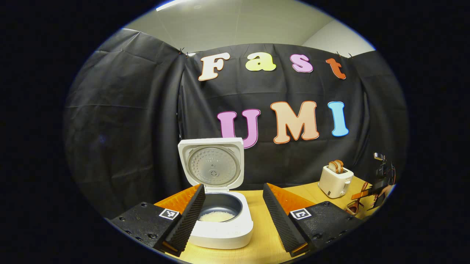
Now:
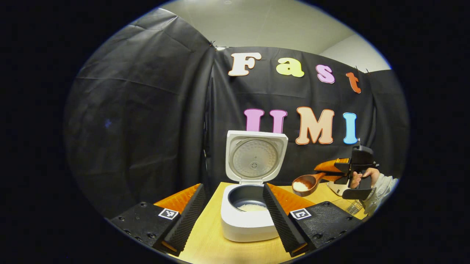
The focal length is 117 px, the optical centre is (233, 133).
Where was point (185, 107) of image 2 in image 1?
[156, 119]
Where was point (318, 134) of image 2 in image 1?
[299, 129]
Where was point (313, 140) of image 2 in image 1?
[295, 137]
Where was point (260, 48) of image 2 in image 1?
[229, 47]
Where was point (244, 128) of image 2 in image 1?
[219, 133]
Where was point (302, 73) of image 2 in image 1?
[273, 66]
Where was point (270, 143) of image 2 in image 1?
[224, 149]
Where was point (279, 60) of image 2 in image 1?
[248, 56]
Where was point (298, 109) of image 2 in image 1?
[272, 105]
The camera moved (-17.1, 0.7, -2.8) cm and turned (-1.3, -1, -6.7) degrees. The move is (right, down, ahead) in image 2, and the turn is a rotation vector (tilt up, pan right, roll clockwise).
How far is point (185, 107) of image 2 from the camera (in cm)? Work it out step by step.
Match in image 1: (156, 119)
Lens distortion: too large to triangulate
Estimated depth ≈ 65.8 cm
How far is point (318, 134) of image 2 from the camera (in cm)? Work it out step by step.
Match in image 1: (299, 129)
Lens distortion: too large to triangulate
Estimated depth ≈ 69.4 cm
